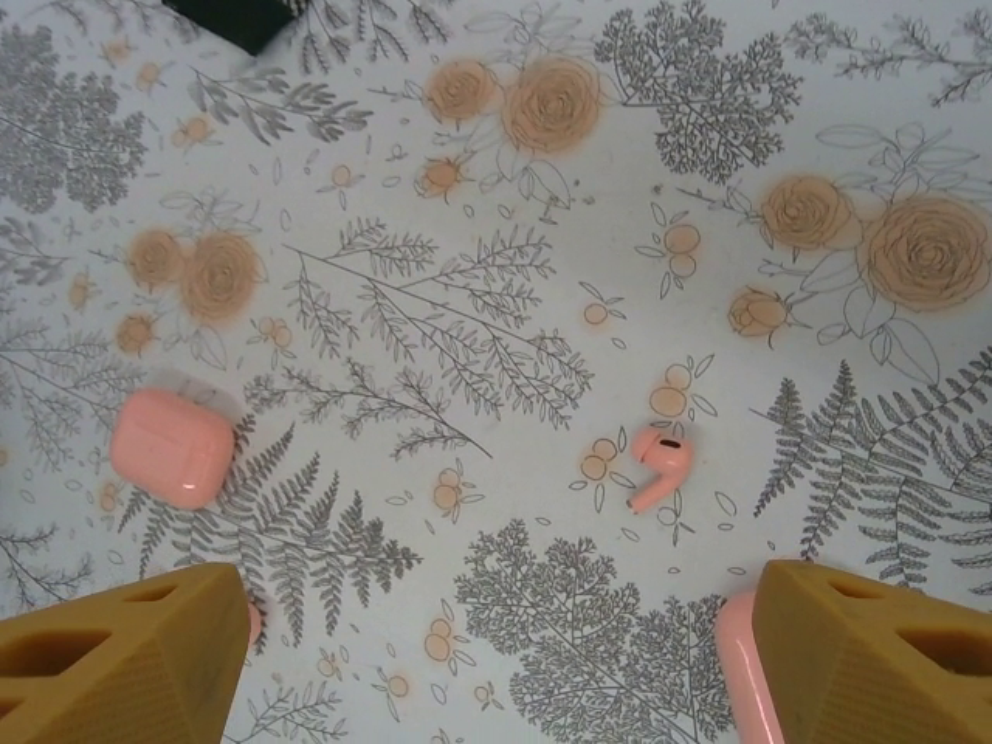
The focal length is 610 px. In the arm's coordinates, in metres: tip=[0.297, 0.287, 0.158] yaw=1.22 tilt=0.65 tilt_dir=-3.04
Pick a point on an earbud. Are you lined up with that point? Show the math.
Earbud: at (662, 453)
Going straight down, the gripper lands at: (619, 503)
Offset right in the picture ≈ 0.017 m
Offset up in the picture ≈ 0.019 m
Picture right, in the arm's axes = (cos(yaw), sin(yaw)) = (cos(1.22), sin(1.22)) = (0.344, 0.939)
Picture up, in the arm's axes = (-sin(yaw), cos(yaw)) = (-0.939, 0.344)
Move = offset right × picture right + offset up × picture up = 0.017 × (0.344, 0.939) + 0.019 × (-0.939, 0.344) = (-0.012, 0.022) m
Goal = tip + move = (0.297, 0.287) + (-0.012, 0.022) = (0.285, 0.309) m
Distance to move = √((-0.012)² + 0.022²) = 0.025 m
Lined up (within 0.02 m)? 0.025 ≥ 0.02, so no
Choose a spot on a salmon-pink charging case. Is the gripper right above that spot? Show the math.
Salmon-pink charging case: at (171, 445)
Going straight down, the gripper lands at: (619, 503)
Offset right in the picture ≈ -0.190 m
Offset up in the picture ≈ 0.022 m
Picture right, in the arm's axes = (cos(yaw), sin(yaw)) = (cos(1.22), sin(1.22)) = (0.344, 0.939)
Picture up, in the arm's axes = (-sin(yaw), cos(yaw)) = (-0.939, 0.344)
Move = offset right × picture right + offset up × picture up = -0.190 × (0.344, 0.939) + 0.022 × (-0.939, 0.344) = (-0.086, -0.171) m
Goal = tip + move = (0.297, 0.287) + (-0.086, -0.171) = (0.211, 0.116) m
Distance to move = √((-0.086)² + (-0.171)²) = 0.191 m
Lined up (within 0.02 m)? 0.191 ≥ 0.02, so no
